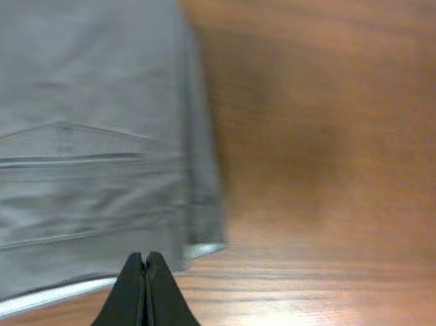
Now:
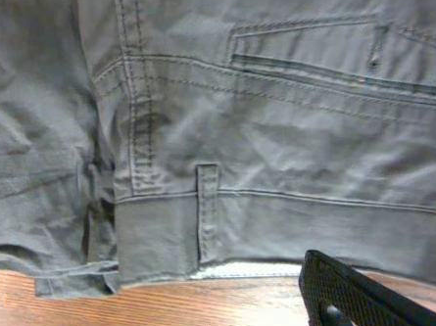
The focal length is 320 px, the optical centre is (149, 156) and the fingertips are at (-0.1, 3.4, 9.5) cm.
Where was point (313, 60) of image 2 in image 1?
[25, 154]
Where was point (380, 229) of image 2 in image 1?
[102, 248]
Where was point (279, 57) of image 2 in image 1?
[1, 156]
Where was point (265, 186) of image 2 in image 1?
[15, 239]
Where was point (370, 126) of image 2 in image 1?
[79, 185]
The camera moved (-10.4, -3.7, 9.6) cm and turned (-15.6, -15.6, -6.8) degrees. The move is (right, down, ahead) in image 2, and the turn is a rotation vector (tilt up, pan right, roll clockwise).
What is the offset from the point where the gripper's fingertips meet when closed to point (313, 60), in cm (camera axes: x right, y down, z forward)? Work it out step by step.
Match in image 1: (25, 154)
Lens distortion: small
Without the rotation = (25, 154) rotated by (15.6, 15.6, 6.8) degrees = (121, 58)
Shift in x = 121 − 313 = -192 px
Pixels from centre = 121 − 149 = -28 px
Depth = (focal length × move right − pixels from centre × move ahead) / shift = (320 × (-10.4) − (-28) × 9.6) / (-192) = (-3328 − (-268.8)) / (-192) = -3059.2 / (-192) = 15.9 cm
Right of the camera = (x − centre x) × depth / focal length = (313 − 149) × 15.9 / 320 = 8.1 cm
Down from the camera = (y − centre y) × depth / focal length = (60 − 156) × 15.9 / 320 = -4.8 cm
From the fingertips = (right, down, depth) − fingertips = (8.1, -4.8, 15.9) − (-0.1, 3.4, 9.5) = (8.2, -8.2, 6.4) cm
Between the fingers? no
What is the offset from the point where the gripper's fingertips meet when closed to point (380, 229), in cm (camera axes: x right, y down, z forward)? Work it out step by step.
Match in image 1: (102, 248)
Lens distortion: small
Without the rotation = (102, 248) rotated by (15.6, 15.6, 6.8) degrees = (185, 157)
Shift in x = 185 − 380 = -195 px
Pixels from centre = 185 − 149 = 36 px
Depth = (focal length × move right − pixels from centre × move ahead) / shift = (320 × (-10.4) − 36 × 9.6) / (-195) = (-3328 − 345.6) / (-195) = -3673.6 / (-195) = 18.8 cm
Right of the camera ≈ 13.8 cm
Down from the camera ≈ 4.4 cm
From the fingertips = (right, down, depth) − fingertips = (13.8, 4.4, 18.8) − (-0.1, 3.4, 9.5) = (13.9, 1.0, 9.3) cm
Between the fingers? no
